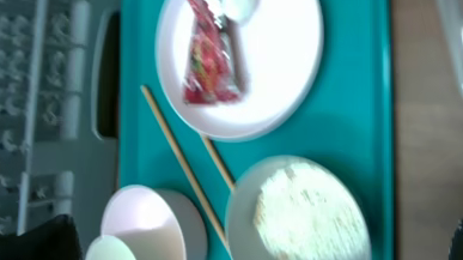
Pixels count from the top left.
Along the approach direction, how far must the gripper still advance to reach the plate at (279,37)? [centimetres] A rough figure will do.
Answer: 27 centimetres
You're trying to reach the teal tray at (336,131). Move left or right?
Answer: Right
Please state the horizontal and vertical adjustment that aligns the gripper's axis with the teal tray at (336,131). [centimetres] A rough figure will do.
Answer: Right by 6 centimetres and down by 9 centimetres
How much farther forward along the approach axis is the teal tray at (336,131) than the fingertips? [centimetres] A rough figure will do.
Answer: 22 centimetres
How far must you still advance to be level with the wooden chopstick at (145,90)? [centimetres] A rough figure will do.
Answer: 33 centimetres
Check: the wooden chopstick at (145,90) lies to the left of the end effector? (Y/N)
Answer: Y
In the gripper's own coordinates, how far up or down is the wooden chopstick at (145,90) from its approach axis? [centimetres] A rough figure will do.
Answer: Down by 11 centimetres
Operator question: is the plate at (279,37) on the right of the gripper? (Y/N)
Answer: Y
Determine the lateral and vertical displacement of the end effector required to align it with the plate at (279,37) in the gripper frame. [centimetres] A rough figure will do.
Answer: Right by 1 centimetre and down by 3 centimetres
